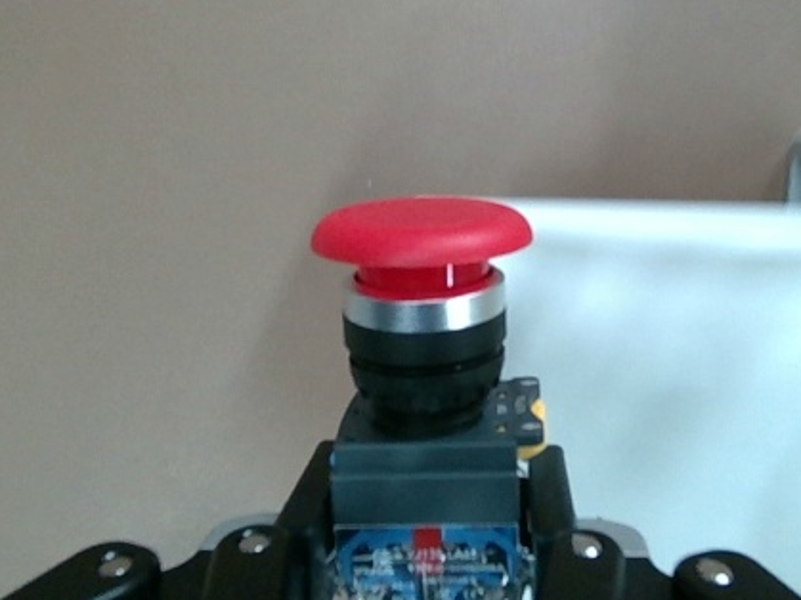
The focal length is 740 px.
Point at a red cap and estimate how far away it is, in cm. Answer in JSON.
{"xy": [413, 245], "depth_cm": 12.3}
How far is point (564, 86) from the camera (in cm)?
39.4
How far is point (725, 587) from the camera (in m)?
0.104
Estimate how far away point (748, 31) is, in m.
0.380
